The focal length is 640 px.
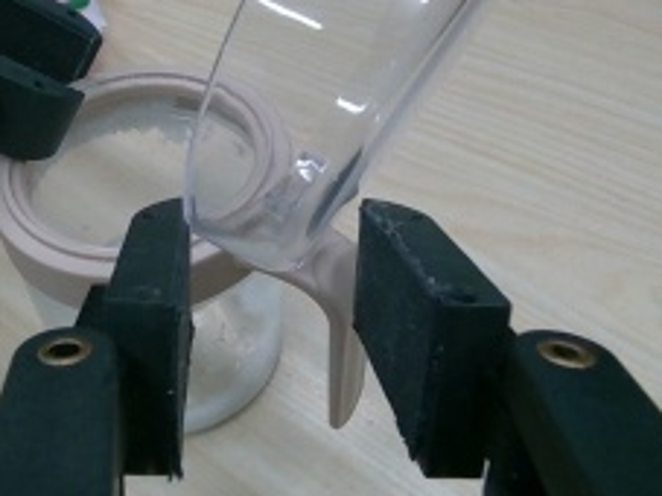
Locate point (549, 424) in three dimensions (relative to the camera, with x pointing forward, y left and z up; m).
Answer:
(0.066, -0.020, -0.017)

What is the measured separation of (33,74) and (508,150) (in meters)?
0.225

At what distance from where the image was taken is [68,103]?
0.147 m

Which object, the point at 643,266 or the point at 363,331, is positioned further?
the point at 643,266

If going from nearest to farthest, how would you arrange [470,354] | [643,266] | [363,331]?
[470,354] → [363,331] → [643,266]

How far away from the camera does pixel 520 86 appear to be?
0.340 metres

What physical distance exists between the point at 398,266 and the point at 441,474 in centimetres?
2.7

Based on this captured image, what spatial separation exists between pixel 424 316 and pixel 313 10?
4.0 cm

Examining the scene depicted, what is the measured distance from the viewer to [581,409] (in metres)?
0.066

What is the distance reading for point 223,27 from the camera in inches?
14.13

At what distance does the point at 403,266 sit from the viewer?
8.7cm

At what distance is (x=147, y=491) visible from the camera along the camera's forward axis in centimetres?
19.6

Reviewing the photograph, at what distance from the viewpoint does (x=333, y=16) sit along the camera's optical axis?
3.04 inches

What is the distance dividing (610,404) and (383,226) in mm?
39

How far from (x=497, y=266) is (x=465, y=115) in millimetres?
93

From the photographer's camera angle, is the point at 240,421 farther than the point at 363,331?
Yes

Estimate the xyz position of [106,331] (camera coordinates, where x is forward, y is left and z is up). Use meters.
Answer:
(0.070, 0.026, -0.010)

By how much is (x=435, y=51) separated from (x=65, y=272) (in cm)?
9.7

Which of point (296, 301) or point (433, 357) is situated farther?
point (296, 301)

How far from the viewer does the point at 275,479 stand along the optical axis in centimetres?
20.3

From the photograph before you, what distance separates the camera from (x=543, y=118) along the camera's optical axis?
326 millimetres

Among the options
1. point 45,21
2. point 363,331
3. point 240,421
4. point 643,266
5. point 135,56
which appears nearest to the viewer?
point 363,331

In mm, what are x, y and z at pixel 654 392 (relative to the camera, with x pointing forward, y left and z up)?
(237, -106, -48)
